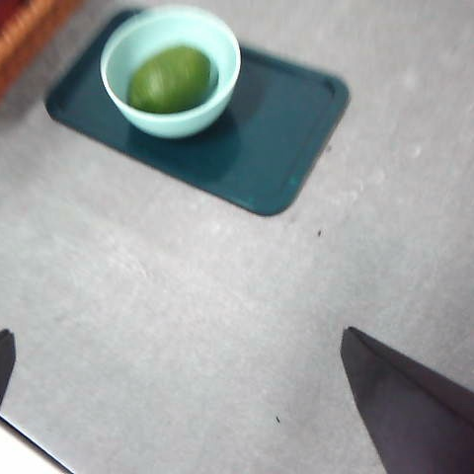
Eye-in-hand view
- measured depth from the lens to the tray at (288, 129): 0.413m.
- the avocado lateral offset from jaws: 0.007m to the left.
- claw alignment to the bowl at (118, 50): 0.052m to the left, then 0.082m up.
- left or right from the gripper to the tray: Right.
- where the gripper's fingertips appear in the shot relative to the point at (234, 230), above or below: Below.
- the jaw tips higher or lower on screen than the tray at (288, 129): Lower.
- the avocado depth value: 0.382m.
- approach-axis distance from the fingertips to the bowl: 0.324m.
